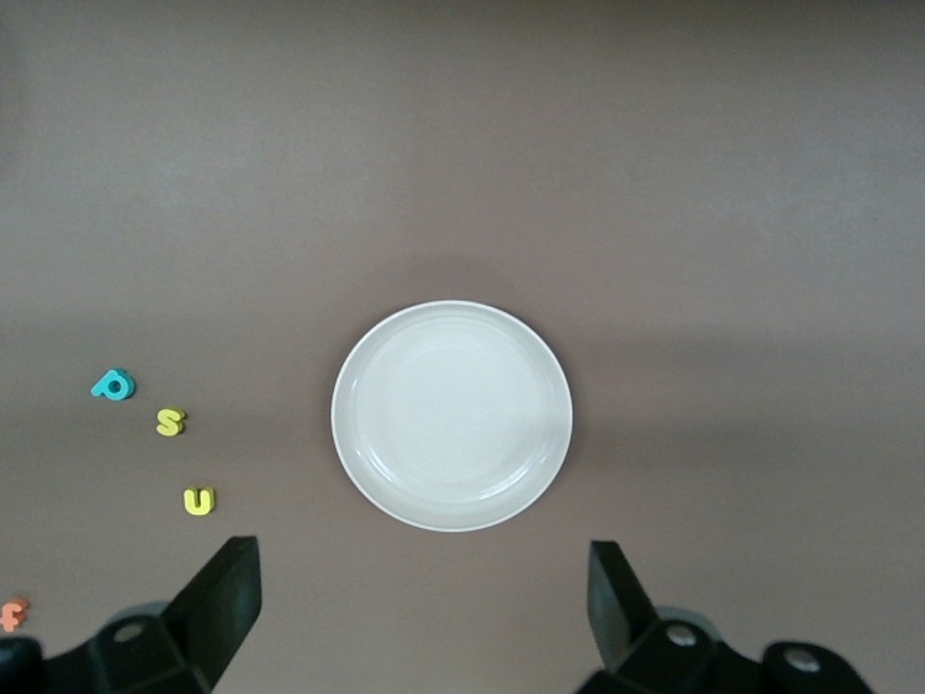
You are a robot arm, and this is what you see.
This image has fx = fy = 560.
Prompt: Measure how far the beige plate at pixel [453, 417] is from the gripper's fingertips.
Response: 32.0 cm

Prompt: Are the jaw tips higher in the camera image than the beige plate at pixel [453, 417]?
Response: no

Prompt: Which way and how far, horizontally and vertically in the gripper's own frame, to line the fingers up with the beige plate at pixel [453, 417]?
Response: 0.3 cm to the right / 3.6 cm down

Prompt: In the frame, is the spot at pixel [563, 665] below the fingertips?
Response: yes

